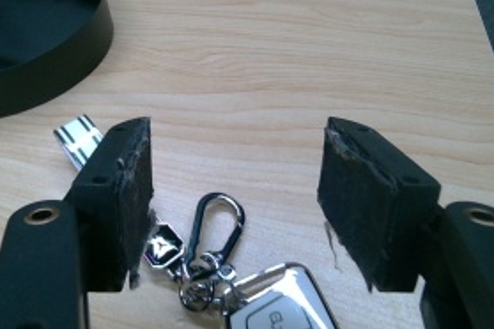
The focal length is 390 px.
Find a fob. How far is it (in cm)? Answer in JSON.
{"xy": [277, 312], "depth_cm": 12.2}
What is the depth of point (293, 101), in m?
0.218
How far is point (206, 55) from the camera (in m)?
0.251
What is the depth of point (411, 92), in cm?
21.8
